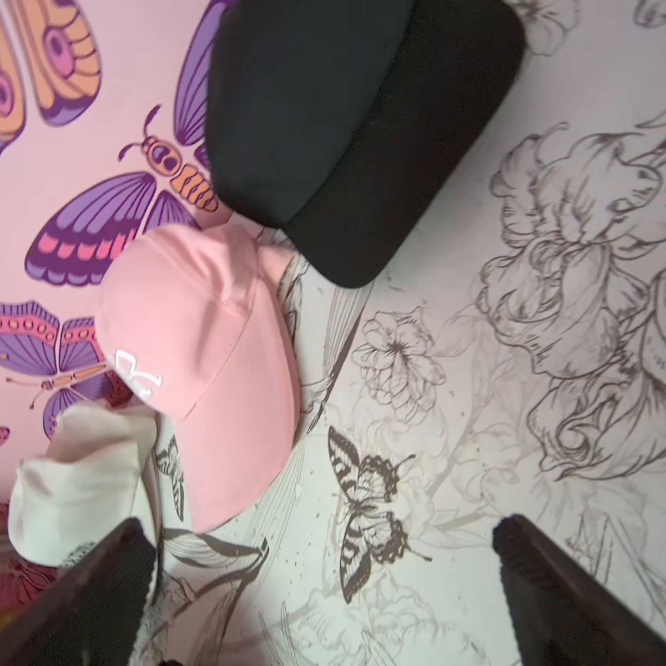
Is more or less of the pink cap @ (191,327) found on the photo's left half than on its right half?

more

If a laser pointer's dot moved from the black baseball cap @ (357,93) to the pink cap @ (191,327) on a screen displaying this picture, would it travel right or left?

left

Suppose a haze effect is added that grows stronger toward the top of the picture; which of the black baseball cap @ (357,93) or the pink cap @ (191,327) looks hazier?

the black baseball cap

